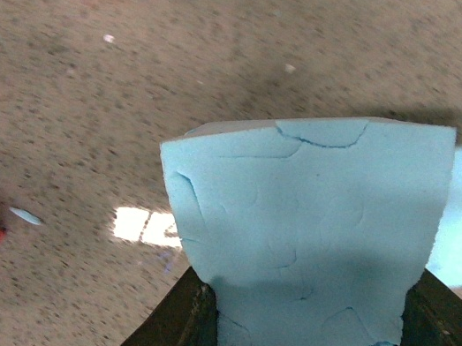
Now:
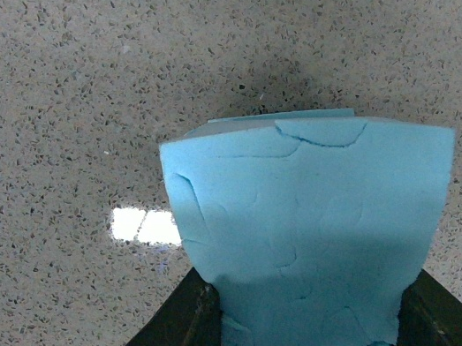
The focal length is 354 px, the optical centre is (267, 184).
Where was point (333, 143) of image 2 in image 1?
moved
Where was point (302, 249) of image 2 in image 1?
moved
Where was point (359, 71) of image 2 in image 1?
out of view
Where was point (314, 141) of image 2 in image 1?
moved
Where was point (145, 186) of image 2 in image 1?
hidden
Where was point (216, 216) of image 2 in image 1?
moved
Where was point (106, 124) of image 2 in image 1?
hidden
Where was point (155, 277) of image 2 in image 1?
hidden
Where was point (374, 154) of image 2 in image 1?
moved
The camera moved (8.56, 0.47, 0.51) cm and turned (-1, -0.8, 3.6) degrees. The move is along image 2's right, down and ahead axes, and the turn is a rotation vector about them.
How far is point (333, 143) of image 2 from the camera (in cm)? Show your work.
In image 1: it moved, so can't triangulate
Estimated depth ≈ 7.2 cm
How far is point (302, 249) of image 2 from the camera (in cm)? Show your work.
In image 1: it moved, so can't triangulate
Estimated depth ≈ 7.7 cm
